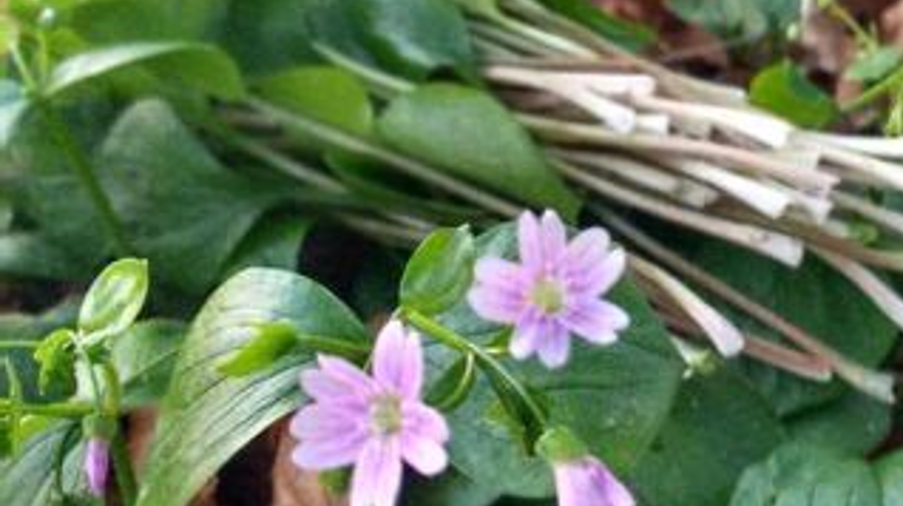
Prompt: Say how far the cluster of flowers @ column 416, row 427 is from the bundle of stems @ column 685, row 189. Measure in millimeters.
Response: Roughly 84 mm.

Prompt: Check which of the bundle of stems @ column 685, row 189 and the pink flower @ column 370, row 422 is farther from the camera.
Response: I think the bundle of stems.

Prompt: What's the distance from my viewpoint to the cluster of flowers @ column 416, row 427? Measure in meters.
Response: Its depth is about 0.178 m.

